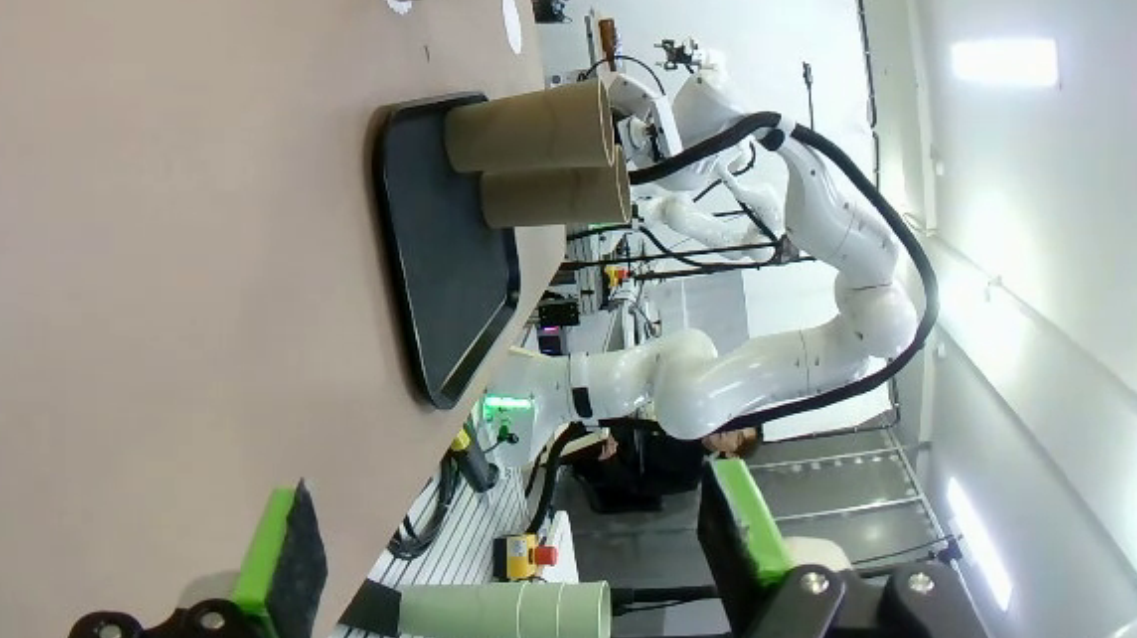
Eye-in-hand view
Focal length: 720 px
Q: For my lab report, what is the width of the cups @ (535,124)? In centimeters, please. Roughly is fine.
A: 7 cm.
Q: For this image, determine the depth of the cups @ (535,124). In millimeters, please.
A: 666 mm.
